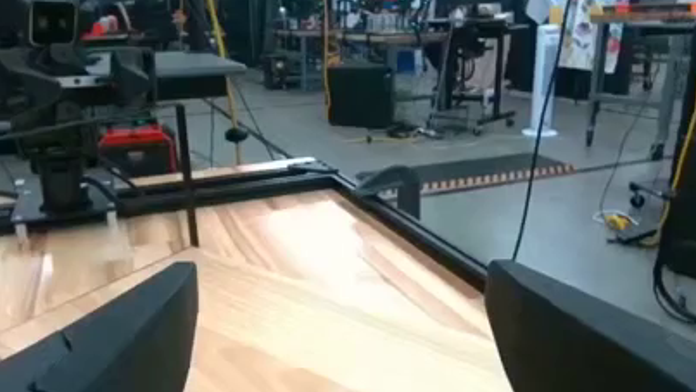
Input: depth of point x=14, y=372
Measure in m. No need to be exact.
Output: 0.06 m.
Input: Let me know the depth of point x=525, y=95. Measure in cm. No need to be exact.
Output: 456 cm.
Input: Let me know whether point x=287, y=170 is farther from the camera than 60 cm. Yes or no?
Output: Yes.
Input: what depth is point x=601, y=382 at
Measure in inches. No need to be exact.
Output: 3 in.
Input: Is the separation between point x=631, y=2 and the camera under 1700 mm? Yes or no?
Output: No.
